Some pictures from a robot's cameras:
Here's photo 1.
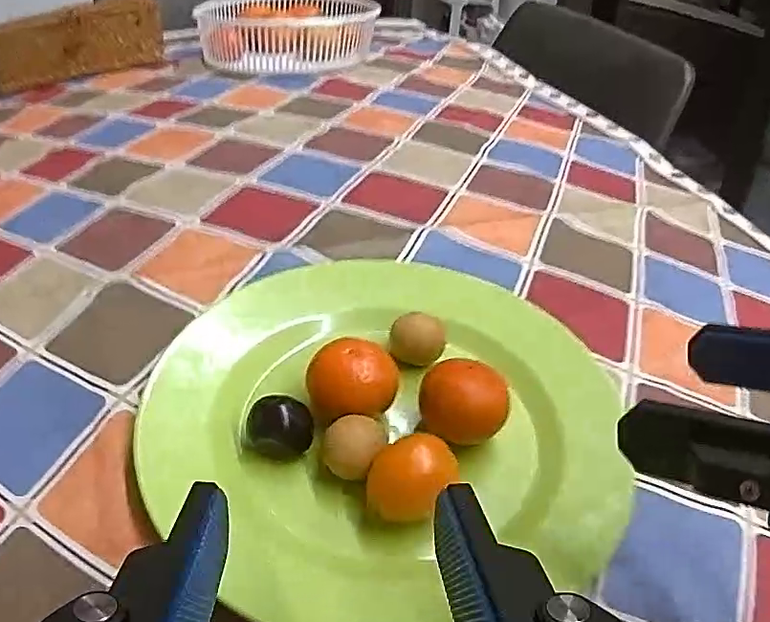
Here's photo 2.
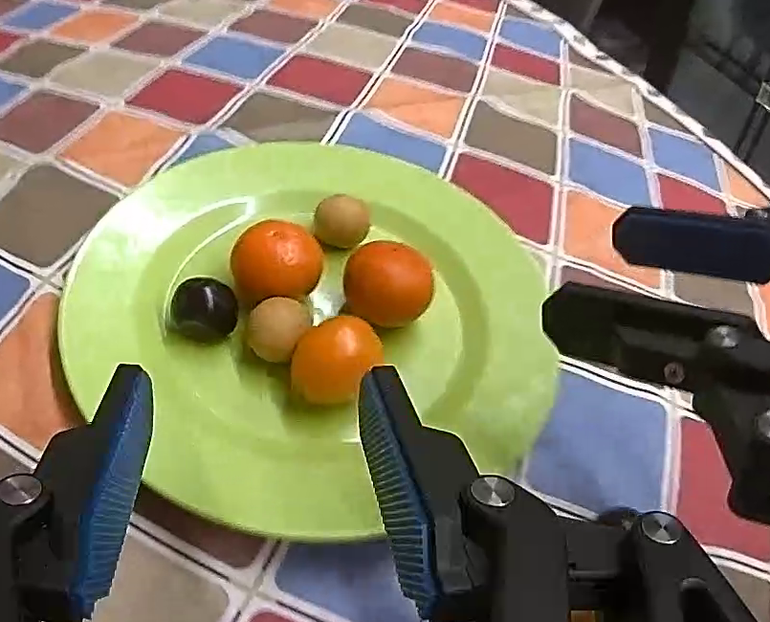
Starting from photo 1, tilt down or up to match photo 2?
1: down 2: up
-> 1
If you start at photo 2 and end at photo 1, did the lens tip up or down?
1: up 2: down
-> 1
